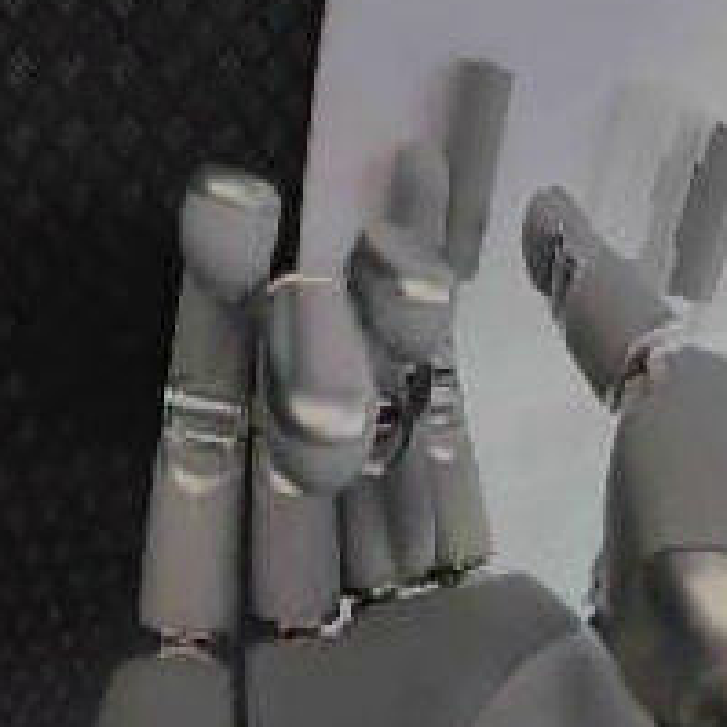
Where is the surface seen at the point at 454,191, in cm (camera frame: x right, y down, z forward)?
(2.5, -3.8, 13.0)

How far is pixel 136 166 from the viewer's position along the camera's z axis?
114mm

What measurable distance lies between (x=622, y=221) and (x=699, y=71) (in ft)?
0.223

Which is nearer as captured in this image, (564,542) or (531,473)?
(531,473)

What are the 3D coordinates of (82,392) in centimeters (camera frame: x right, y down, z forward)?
(-8.1, 0.8, 13.3)

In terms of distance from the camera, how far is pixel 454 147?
0.127 meters

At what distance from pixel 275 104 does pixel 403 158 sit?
37 mm

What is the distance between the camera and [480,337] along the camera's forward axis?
17.6 cm

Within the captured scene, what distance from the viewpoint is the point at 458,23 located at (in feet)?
0.398

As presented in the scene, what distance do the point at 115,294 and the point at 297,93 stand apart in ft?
0.209

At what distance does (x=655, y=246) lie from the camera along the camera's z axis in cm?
19.4

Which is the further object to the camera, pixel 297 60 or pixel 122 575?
pixel 122 575

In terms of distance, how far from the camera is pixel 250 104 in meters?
0.117

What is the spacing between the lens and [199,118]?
0.114 meters

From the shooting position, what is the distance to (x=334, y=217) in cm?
13.4

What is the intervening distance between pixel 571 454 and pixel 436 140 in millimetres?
161

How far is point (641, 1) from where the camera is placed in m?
0.137

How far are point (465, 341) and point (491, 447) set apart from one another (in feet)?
0.158

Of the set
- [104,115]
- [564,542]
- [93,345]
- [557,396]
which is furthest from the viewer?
[564,542]

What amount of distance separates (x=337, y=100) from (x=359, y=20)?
0.017 meters

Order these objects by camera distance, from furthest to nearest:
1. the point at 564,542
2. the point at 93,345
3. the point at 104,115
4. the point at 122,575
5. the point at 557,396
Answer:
the point at 564,542 → the point at 557,396 → the point at 122,575 → the point at 93,345 → the point at 104,115

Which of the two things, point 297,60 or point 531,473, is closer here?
point 297,60

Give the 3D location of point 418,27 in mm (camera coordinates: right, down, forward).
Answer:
(12, -71, 118)
